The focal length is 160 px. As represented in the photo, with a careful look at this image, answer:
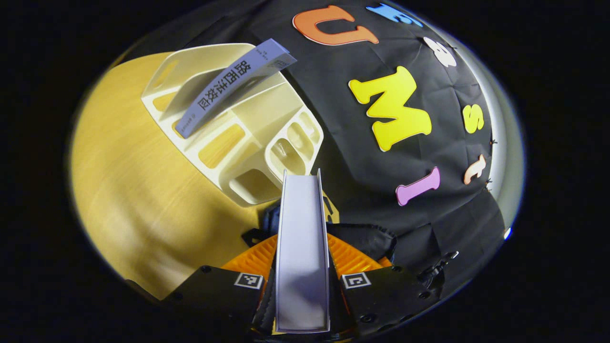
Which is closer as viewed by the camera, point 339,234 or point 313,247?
point 313,247

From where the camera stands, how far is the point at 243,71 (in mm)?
143

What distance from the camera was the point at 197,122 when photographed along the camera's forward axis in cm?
18.7

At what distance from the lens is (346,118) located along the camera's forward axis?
526mm

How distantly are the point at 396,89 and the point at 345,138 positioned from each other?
1.073ft

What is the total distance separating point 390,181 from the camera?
625mm

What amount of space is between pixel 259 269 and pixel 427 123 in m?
0.759

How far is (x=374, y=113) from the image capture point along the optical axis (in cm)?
49.9

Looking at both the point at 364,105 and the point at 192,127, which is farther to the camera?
the point at 364,105

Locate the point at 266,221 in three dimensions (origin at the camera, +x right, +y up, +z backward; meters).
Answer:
(-0.080, -0.117, -0.300)

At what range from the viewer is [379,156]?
60.7 cm

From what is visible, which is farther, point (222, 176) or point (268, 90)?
point (268, 90)

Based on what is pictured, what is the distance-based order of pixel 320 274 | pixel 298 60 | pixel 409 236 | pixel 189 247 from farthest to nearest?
pixel 409 236 → pixel 298 60 → pixel 189 247 → pixel 320 274

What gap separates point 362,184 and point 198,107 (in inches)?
27.11

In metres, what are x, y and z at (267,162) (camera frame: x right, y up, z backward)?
(-0.052, 0.018, -0.210)

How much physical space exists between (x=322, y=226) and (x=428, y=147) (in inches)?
29.27

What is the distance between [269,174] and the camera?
216mm

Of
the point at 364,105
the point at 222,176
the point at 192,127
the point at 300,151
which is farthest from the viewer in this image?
the point at 364,105

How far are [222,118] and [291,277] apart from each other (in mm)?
382

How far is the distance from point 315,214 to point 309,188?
34 mm

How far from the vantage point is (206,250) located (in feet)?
0.565

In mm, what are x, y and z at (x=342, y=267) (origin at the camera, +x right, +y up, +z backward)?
(25, -71, -80)

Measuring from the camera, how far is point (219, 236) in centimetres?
20.9
